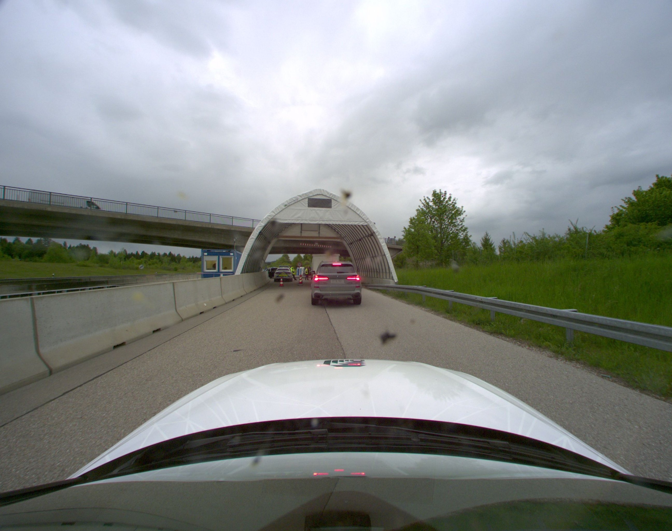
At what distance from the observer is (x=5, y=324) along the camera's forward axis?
3.35 m

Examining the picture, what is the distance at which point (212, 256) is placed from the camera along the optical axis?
19030 mm

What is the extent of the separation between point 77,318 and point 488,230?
217 ft

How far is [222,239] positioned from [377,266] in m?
21.3

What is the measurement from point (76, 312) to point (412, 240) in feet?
86.5

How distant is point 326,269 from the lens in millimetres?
9436

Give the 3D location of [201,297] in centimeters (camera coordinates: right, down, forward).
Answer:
(-490, 116, 885)

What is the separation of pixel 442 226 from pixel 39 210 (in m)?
40.8

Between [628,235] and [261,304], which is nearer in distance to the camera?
[261,304]

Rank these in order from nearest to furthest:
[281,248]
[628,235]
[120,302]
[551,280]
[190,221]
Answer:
[120,302] → [551,280] → [628,235] → [190,221] → [281,248]

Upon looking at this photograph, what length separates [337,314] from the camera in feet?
26.6

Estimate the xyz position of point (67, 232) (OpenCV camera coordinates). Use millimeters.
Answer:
(-29737, -3399, 27320)

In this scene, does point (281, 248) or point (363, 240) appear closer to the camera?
point (363, 240)

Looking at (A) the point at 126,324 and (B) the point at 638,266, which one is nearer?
(A) the point at 126,324

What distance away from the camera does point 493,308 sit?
611 centimetres

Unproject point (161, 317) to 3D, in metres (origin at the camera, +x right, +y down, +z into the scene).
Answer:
(-4.65, 1.36, 6.53)

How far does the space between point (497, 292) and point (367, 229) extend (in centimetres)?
1169

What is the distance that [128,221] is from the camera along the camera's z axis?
25573 mm

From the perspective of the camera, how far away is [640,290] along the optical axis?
5839 millimetres

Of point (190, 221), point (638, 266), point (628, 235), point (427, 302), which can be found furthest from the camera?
point (190, 221)

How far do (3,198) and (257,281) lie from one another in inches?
875

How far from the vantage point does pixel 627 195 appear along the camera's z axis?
46.9 ft

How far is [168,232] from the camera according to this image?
28467 millimetres
